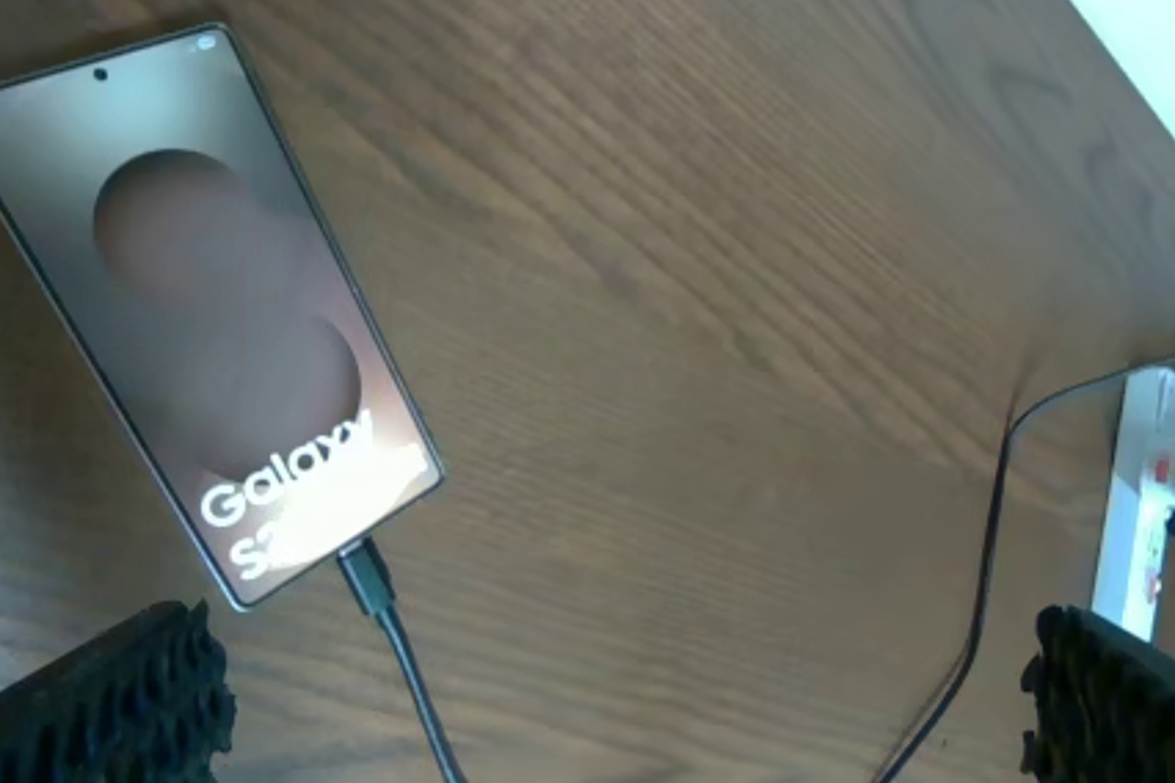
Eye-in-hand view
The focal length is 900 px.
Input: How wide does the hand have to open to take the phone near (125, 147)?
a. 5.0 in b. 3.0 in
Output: b. 3.0 in
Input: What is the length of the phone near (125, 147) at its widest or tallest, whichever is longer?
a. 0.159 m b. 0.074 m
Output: a. 0.159 m
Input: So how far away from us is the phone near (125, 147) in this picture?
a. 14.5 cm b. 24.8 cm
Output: b. 24.8 cm
